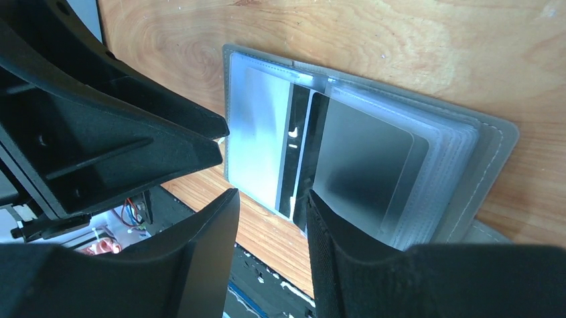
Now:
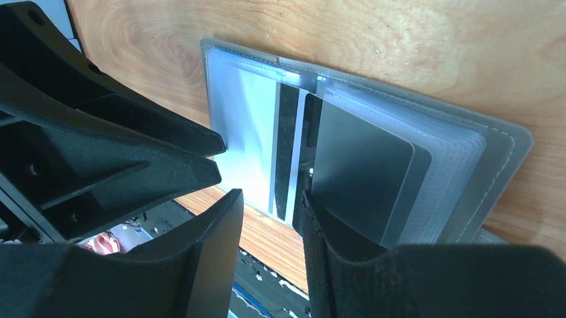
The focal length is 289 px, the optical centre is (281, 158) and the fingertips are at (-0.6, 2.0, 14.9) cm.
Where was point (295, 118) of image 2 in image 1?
[305, 116]
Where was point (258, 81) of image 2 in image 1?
[274, 82]
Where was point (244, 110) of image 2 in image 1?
[258, 110]
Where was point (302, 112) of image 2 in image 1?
[309, 109]
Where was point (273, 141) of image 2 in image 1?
[283, 139]
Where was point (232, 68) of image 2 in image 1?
[251, 70]
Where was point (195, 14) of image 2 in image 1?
[220, 23]
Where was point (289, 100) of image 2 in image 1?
[301, 100]
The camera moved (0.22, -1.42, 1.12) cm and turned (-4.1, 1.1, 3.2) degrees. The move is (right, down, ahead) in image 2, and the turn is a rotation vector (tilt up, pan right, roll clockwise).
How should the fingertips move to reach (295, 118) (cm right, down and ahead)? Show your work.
Same point in image 1: (305, 116)
Lens distortion: small
With the camera's turn undone = (305, 116) rotated by (4.1, -1.1, -3.2) degrees = (297, 94)
Shift in y = 94 - 118 = -24 px
Pixels from centre = 94 - 158 = -64 px
Depth = (focal length * move down - pixels from centre * move ahead) / shift = (289 * (-1.42) - (-64) * 1.12) / (-24) = (-410.38 - (-71.68)) / (-24) = -338.7 / (-24) = 14.1 cm
Right of the camera = (x - centre x) * depth / focal length = (295 - 281) * 14.1 / 289 = 0.7 cm
Down from the camera = (y - centre y) * depth / focal length = (118 - 158) * 14.1 / 289 = -2.0 cm
Offset = (right, down, depth) - fingertips = (0.7, -2.0, 14.1) - (-0.6, 2.0, 14.9) = (1.3, -4.0, -0.8) cm
Between the fingers? no
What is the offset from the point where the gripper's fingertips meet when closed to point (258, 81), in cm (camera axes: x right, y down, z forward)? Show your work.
Same point in image 1: (274, 82)
Lens distortion: small
With the camera's turn undone = (274, 82) rotated by (4.1, -1.1, -3.2) degrees = (263, 60)
Shift in y = 60 - 81 = -21 px
Pixels from centre = 60 - 158 = -98 px
Depth = (focal length * move down - pixels from centre * move ahead) / shift = (289 * (-1.42) - (-98) * 1.12) / (-21) = (-410.38 - (-109.76)) / (-21) = -300.62 / (-21) = 14.3 cm
Right of the camera = (x - centre x) * depth / focal length = (258 - 281) * 14.3 / 289 = -1.1 cm
Down from the camera = (y - centre y) * depth / focal length = (81 - 158) * 14.3 / 289 = -3.8 cm
Offset = (right, down, depth) - fingertips = (-1.1, -3.8, 14.3) - (-0.6, 2.0, 14.9) = (-0.5, -5.8, -0.6) cm
Between the fingers? no
